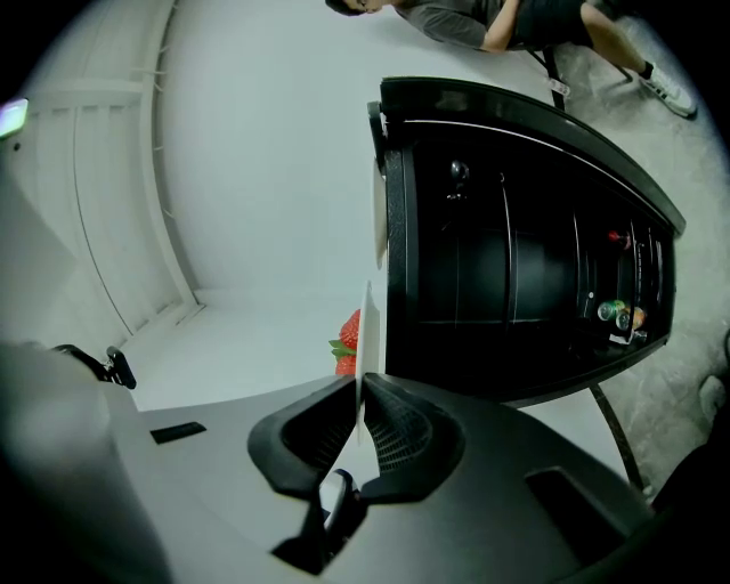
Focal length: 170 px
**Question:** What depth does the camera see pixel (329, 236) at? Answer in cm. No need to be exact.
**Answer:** around 84 centimeters

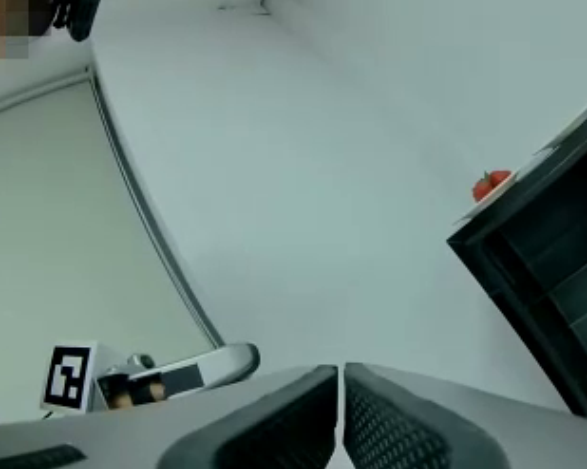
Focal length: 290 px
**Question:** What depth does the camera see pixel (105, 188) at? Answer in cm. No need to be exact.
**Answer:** around 98 centimeters

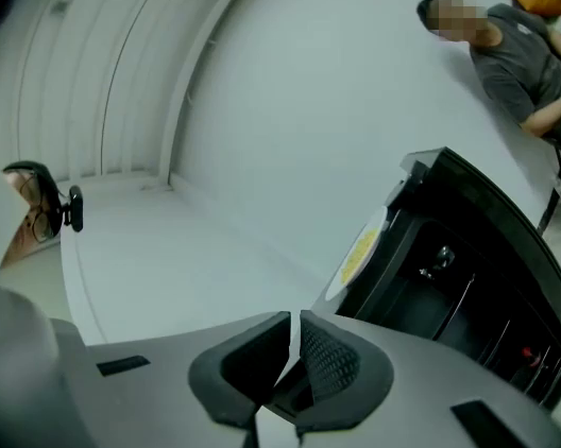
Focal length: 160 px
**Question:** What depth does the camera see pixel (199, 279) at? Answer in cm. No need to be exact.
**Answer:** around 77 centimeters

